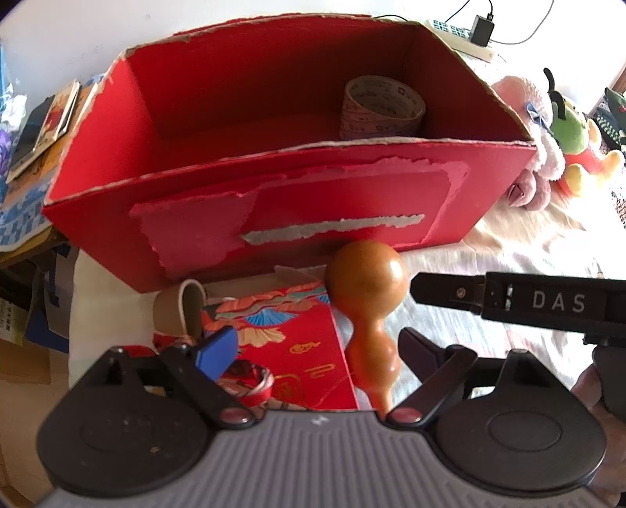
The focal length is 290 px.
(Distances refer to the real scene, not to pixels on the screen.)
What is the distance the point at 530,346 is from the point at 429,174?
197 mm

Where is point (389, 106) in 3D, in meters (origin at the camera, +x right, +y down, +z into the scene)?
(0.076, -0.175, 0.294)

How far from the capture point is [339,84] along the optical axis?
0.28 m

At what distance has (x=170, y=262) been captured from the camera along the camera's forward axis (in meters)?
0.17

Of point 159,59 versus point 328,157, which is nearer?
point 328,157

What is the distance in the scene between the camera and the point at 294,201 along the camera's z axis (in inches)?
5.72

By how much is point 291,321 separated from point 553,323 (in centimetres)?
13.7

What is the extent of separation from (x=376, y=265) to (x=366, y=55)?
22.3 cm

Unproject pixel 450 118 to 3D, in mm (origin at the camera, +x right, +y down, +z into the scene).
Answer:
(114, -126, 219)

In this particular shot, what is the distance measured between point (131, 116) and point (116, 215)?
15.8cm

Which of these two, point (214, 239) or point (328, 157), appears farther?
point (214, 239)

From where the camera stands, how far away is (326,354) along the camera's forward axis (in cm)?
16.3

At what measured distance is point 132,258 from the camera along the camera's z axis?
0.16 metres

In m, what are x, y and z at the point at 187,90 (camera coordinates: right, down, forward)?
(-0.138, -0.172, 0.236)

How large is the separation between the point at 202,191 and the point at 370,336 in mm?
131

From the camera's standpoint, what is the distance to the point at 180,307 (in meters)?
0.17

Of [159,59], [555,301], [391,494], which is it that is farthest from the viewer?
[159,59]

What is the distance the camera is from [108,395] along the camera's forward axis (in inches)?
2.17

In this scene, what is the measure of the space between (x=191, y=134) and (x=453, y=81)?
27.9 cm

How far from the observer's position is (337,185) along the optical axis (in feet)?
0.46

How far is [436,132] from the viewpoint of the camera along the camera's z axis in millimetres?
247

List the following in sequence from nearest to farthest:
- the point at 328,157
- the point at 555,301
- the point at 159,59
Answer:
1. the point at 555,301
2. the point at 328,157
3. the point at 159,59
